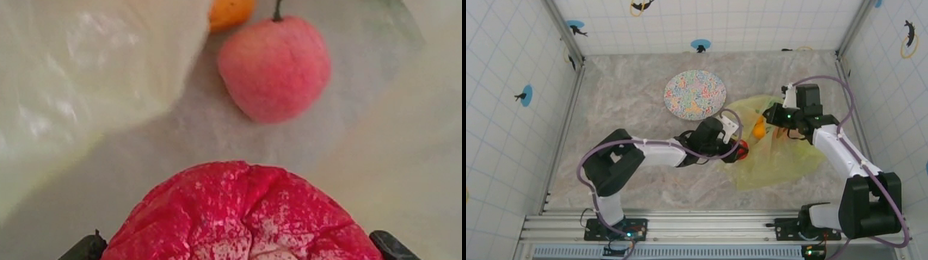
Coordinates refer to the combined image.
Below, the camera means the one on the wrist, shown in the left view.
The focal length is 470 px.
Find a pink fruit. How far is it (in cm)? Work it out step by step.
Location: (274, 66)
Edge pixels: (272, 15), (329, 80)
Size in the image = √((329 - 272)² + (80 - 15)²) = 86 px
Physical size ≈ 3.3 cm
Depth = focal length × physical size / size in the image = 470 × 3.3 / 86 = 18.0 cm
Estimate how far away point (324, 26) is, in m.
0.23
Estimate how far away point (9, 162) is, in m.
0.15
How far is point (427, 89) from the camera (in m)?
0.24
